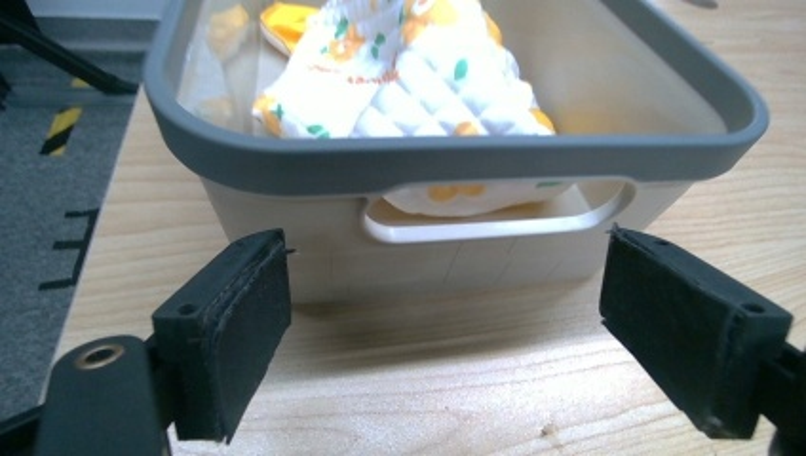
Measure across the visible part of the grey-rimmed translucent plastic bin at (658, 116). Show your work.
Actual size ≈ 16.3 cm
Opposite edges: (172, 151), (746, 151)
Size in pixels = 746 - 172 = 574 px
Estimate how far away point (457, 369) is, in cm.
16.0
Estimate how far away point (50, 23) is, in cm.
118.5
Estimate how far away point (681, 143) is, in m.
0.12
